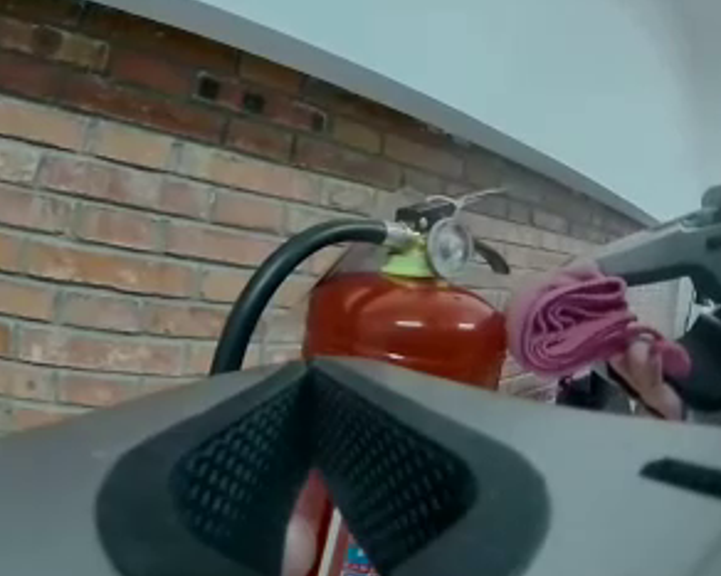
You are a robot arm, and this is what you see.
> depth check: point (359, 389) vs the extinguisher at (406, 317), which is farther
the extinguisher at (406, 317)
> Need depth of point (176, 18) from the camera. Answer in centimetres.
about 35.1 centimetres
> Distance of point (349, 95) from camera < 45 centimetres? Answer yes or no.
no
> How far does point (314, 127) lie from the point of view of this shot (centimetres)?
about 58.3 centimetres
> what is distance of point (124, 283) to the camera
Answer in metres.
about 0.464 metres
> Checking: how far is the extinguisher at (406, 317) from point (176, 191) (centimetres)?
about 42.2 centimetres
